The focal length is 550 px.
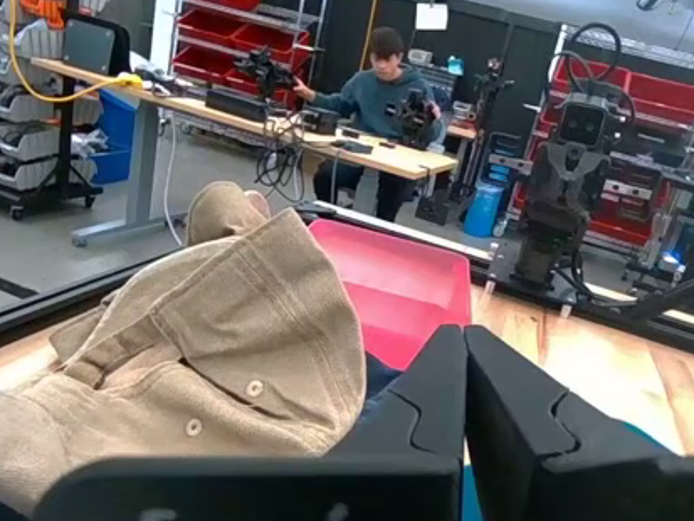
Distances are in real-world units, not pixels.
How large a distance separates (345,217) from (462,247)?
19.7 cm

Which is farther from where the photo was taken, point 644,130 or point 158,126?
point 644,130

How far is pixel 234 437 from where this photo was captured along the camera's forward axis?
257mm

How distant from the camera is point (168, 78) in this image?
264.4cm

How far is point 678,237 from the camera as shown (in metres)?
3.903

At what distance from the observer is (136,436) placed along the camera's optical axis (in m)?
0.266

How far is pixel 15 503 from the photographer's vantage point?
19.5cm

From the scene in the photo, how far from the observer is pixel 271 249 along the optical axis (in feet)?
0.999

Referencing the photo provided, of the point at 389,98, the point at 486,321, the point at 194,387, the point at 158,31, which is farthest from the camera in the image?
the point at 158,31

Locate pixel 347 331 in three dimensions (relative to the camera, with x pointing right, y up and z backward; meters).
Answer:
(0.001, -0.038, -0.296)

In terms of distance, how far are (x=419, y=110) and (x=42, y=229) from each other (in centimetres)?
193.0

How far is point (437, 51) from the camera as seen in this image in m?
4.728

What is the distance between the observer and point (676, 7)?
408.9 cm

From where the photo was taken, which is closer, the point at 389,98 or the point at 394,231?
the point at 394,231

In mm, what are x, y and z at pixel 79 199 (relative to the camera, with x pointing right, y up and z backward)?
(-1519, 353, -3325)

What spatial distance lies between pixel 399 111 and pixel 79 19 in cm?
148.0

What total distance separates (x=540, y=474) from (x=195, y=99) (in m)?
2.539

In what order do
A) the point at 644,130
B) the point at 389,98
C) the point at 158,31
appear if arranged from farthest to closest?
1. the point at 158,31
2. the point at 644,130
3. the point at 389,98

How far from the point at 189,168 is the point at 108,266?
1556mm

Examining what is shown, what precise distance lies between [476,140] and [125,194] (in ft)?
8.590

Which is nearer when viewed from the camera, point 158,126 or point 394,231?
point 394,231

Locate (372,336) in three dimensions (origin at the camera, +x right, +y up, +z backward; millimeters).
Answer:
(21, -59, -425)

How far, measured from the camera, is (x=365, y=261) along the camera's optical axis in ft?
2.196
